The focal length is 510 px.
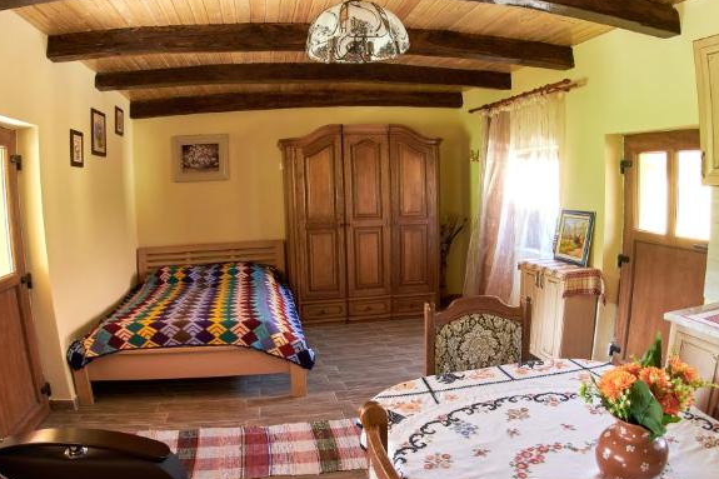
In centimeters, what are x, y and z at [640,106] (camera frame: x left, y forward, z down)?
(-172, 325, -81)

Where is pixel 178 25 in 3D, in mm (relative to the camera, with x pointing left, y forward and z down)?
(1096, 3012, -1280)

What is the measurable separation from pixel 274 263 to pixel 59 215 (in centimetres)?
246

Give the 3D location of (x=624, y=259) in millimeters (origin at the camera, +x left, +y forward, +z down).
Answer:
(-1787, 3565, 141)

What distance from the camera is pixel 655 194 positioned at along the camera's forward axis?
11.1ft

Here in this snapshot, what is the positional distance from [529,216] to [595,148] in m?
0.80

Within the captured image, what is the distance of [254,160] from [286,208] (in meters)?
0.75

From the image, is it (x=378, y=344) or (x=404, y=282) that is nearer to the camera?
(x=378, y=344)

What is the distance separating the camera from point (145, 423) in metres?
2.96

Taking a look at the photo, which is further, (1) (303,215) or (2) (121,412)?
(1) (303,215)

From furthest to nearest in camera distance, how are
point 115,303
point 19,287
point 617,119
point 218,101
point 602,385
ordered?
1. point 218,101
2. point 115,303
3. point 617,119
4. point 19,287
5. point 602,385

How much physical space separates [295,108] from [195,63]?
1511 millimetres

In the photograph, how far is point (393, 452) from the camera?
1.37m

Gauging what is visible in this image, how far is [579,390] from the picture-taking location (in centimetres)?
170

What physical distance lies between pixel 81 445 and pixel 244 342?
164cm

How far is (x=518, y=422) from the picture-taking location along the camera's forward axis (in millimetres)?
1508

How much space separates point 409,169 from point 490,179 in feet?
2.64

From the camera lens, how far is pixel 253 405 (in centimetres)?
320

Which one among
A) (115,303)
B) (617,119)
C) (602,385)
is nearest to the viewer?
(602,385)

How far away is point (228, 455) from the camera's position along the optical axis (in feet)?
8.51

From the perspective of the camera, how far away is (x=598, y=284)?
140 inches

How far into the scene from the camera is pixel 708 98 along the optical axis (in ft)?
8.29

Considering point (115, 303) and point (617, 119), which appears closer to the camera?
point (617, 119)
